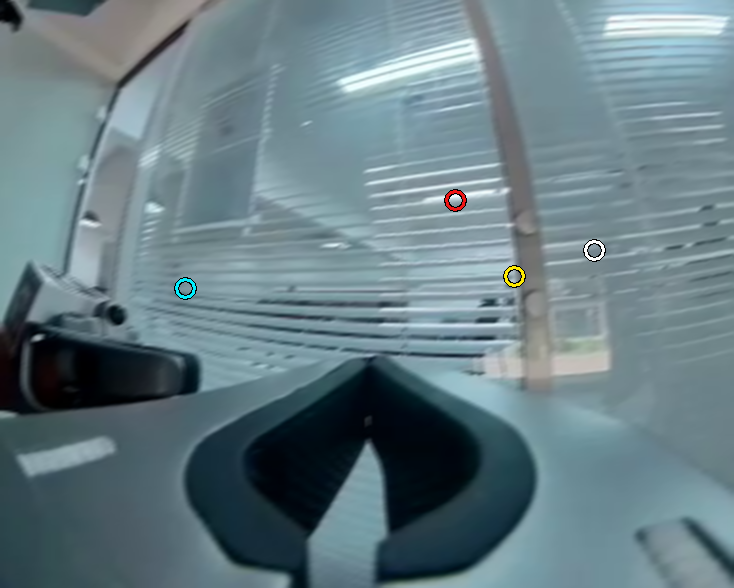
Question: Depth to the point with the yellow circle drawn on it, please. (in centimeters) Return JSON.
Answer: {"result_cm": 38.9}

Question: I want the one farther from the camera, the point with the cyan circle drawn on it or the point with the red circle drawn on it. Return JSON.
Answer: {"result": "point with the cyan circle drawn on it"}

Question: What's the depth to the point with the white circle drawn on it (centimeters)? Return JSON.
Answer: {"result_cm": 34.5}

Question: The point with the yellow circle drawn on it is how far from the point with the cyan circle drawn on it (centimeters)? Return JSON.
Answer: {"result_cm": 74.7}

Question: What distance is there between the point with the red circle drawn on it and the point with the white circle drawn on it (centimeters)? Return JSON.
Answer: {"result_cm": 22.7}

